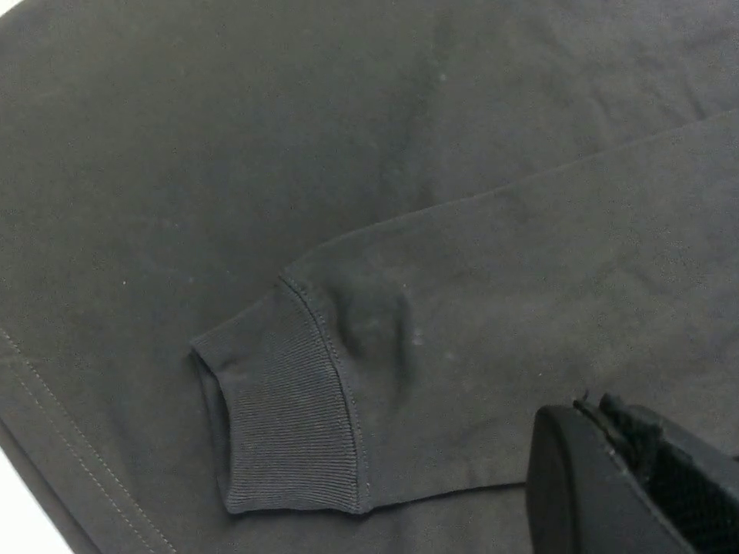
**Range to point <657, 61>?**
37.0 centimetres

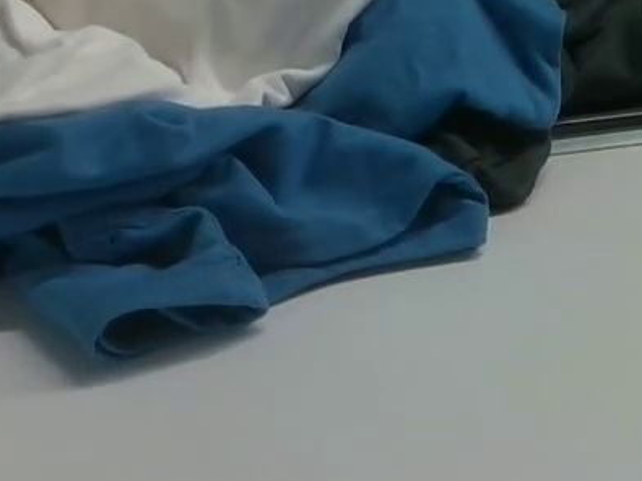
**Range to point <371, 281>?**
47.4 centimetres

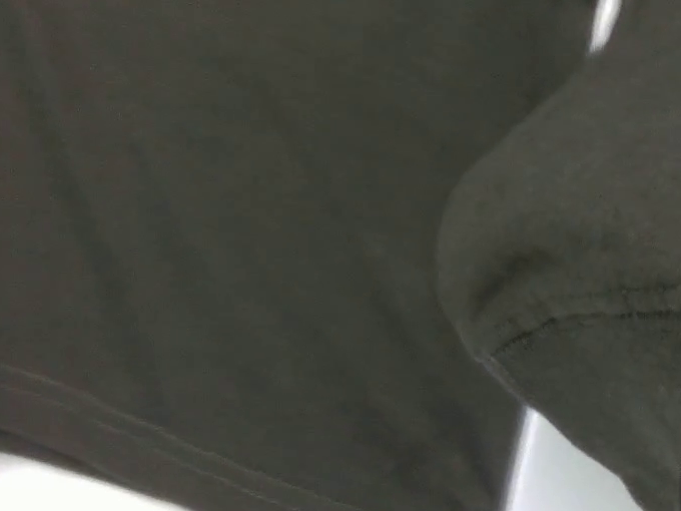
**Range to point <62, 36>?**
33.3 centimetres

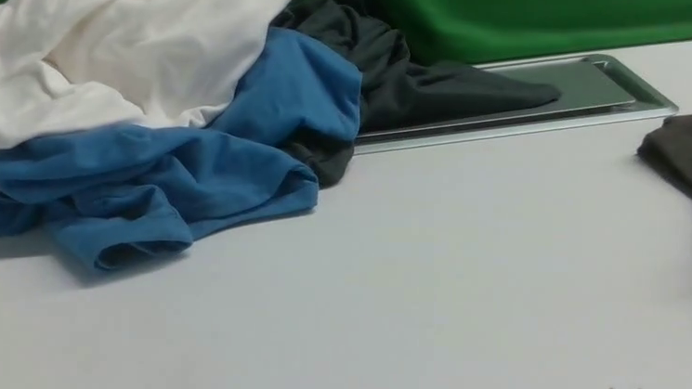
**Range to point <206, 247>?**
45.6 centimetres

